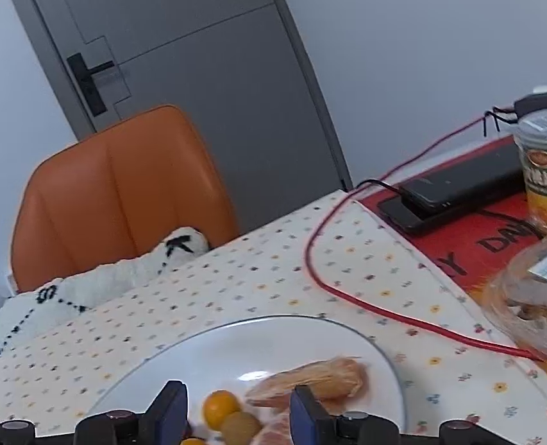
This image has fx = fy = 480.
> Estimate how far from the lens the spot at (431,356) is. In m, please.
0.28
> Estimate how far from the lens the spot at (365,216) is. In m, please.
0.48
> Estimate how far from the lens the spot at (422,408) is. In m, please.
0.24
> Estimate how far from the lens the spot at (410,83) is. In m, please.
1.17
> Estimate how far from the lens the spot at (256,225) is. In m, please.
1.85
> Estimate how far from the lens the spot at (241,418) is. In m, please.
0.25
